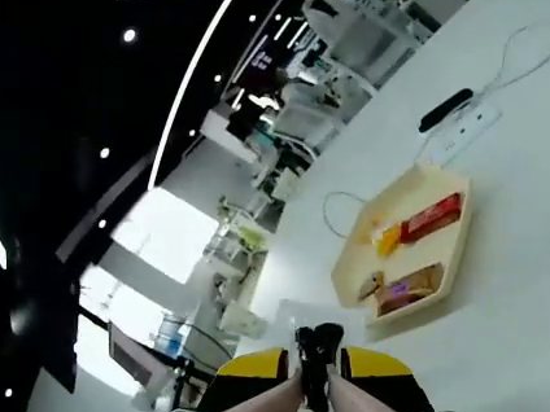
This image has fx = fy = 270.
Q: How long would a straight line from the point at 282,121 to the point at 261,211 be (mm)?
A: 1889
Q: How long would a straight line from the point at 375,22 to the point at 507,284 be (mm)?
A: 1633
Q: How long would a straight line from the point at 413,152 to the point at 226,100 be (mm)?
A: 6219
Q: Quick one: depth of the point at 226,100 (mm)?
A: 5989
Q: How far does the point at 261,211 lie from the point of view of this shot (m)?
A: 3.794
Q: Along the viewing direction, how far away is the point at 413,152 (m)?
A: 0.404
